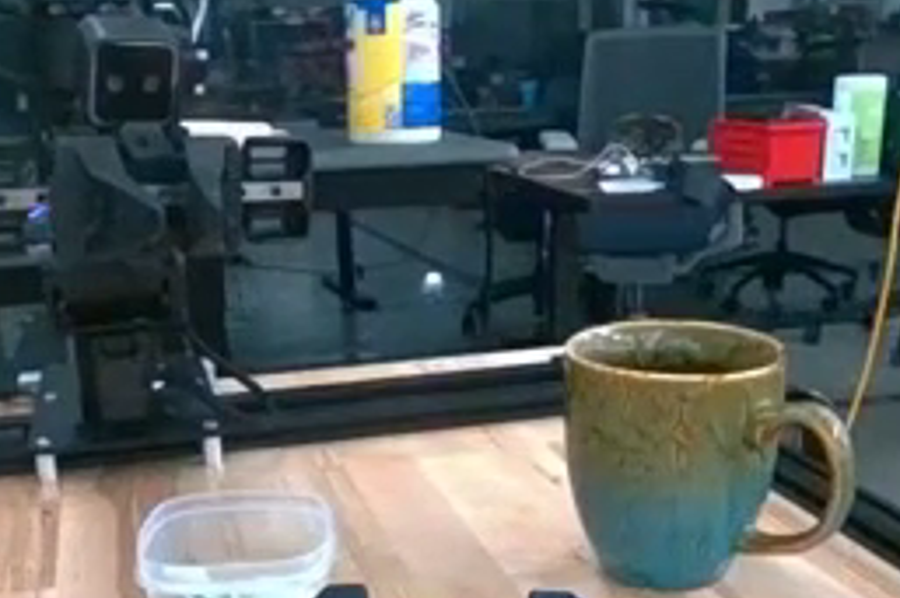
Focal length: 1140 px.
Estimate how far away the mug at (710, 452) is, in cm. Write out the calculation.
Actual size ~ 12.5 cm
Endpoints: (565, 457), (852, 448)
Apparent size = sqrt((852 - 565)**2 + (457 - 448)**2) = 287 px
Depth = focal length * actual size / apparent size = 1140 * 12.5 / 287 = 49.7 cm
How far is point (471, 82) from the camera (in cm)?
358.5
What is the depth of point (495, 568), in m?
0.576
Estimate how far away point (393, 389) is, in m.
0.834
